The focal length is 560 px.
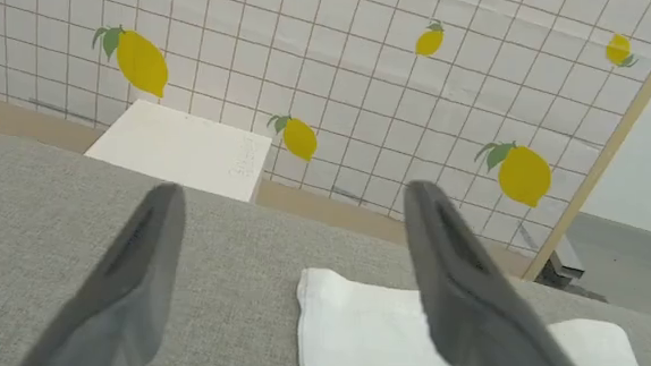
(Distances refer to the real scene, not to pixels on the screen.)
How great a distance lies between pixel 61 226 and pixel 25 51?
68.3 cm

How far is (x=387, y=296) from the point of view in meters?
0.298

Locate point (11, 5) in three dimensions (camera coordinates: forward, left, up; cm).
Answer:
(79.4, 47.6, 27.2)

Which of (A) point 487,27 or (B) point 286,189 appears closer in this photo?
(A) point 487,27

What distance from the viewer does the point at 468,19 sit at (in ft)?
2.497

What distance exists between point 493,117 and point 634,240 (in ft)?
1.734

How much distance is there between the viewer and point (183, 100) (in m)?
0.857

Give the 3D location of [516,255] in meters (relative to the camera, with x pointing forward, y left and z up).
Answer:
(0.953, -0.310, -0.117)

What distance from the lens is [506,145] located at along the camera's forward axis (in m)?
0.853

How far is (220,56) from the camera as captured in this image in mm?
812

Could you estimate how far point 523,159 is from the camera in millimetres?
862

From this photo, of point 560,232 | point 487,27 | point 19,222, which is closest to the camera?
point 19,222

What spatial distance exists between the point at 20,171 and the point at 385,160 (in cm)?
63.0

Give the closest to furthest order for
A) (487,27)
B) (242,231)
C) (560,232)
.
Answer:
(242,231) < (487,27) < (560,232)

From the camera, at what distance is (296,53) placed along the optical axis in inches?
31.57

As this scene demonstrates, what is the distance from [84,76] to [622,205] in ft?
3.283

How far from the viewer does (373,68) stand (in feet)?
2.649

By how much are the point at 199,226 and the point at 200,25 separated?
1.782 feet

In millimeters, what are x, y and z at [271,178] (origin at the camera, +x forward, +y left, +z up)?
(920, 90, 9)

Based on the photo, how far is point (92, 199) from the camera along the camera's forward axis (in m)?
0.313

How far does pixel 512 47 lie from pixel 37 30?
0.696 meters

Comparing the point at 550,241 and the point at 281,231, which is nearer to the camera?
the point at 281,231

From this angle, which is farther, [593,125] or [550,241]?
[550,241]
